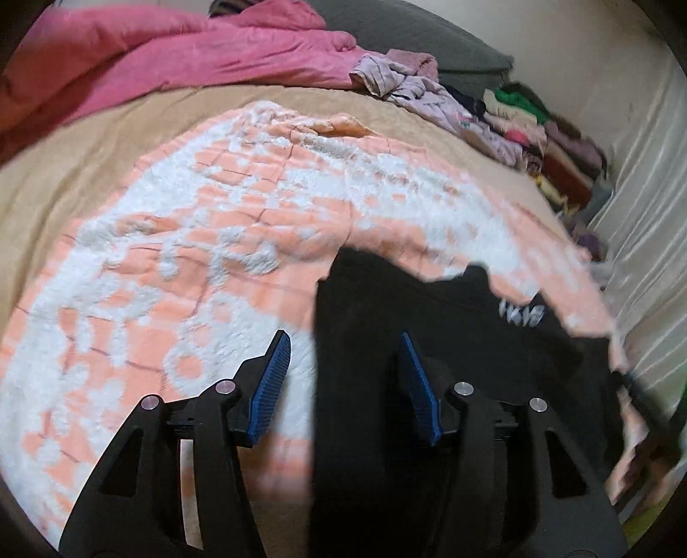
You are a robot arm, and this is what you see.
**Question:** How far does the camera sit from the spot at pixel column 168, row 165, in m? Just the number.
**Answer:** 0.212

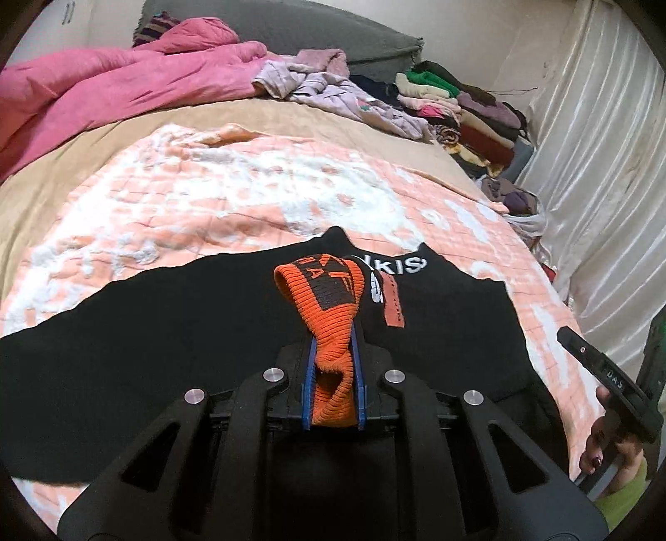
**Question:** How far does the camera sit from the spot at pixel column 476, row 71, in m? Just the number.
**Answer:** 1.542

